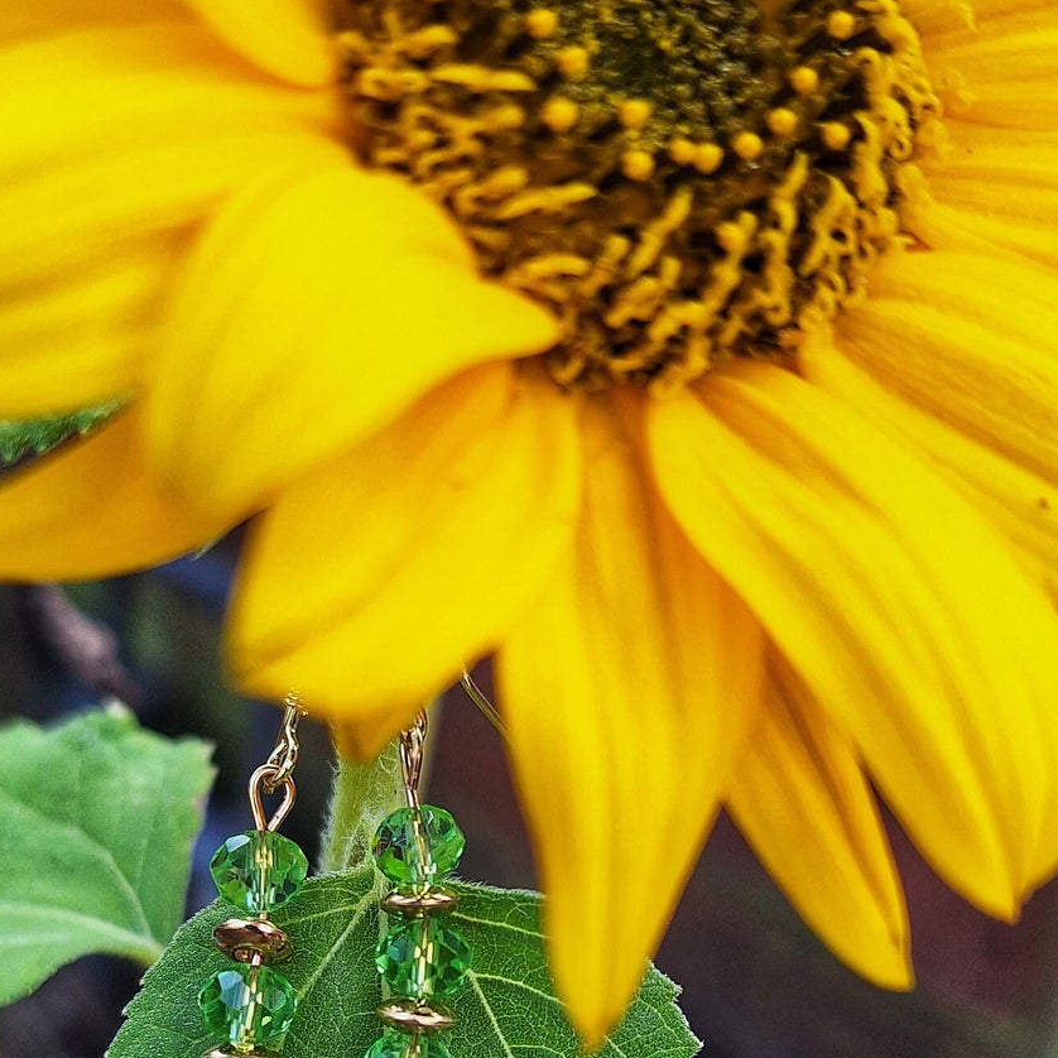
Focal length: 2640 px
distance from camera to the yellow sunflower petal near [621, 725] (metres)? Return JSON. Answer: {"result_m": 0.152}
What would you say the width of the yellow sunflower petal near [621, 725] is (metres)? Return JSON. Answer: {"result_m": 0.014}
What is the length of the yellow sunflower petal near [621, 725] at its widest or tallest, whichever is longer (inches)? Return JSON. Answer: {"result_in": 1.4}
